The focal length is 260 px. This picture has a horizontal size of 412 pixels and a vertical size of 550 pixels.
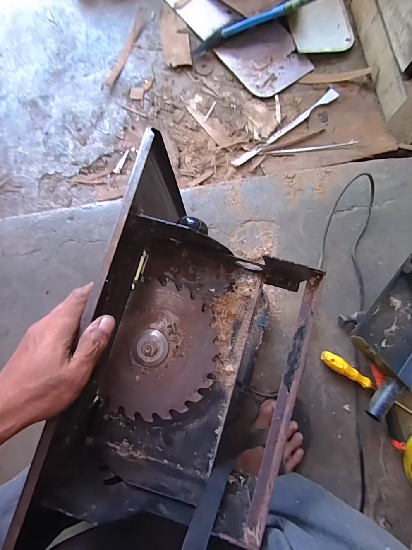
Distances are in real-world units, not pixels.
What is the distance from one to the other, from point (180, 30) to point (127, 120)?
0.342 metres

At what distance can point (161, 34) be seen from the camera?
34.24 inches

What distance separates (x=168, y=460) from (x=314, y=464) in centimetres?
34.3

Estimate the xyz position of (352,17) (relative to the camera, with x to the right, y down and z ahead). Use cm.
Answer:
(45.3, -79.5, 81.6)

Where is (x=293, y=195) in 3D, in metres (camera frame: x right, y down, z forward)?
(0.205, -0.185, 0.617)

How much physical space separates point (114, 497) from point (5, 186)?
2.919 feet

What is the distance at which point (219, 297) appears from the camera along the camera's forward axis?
15.55 inches

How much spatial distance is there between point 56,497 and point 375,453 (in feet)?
1.892

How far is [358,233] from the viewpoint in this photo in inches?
23.22

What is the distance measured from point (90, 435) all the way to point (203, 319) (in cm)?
22.7

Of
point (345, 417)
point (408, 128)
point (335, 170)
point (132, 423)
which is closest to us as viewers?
point (132, 423)

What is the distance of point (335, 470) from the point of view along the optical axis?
0.535 m

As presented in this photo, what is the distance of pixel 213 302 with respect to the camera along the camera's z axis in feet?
1.295

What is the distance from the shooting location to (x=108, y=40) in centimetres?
87.1

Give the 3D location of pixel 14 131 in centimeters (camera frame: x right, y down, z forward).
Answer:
(-61.5, -46.1, 84.7)

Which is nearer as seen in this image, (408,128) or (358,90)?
(408,128)

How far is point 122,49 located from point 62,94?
0.805ft

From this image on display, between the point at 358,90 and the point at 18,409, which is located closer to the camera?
the point at 18,409

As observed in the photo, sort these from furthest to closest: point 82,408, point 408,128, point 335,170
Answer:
point 408,128, point 335,170, point 82,408

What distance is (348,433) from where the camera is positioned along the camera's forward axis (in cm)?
54.1

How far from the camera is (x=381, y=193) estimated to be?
23.62 inches

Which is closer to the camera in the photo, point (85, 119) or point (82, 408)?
point (82, 408)

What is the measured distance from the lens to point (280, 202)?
2.024 ft
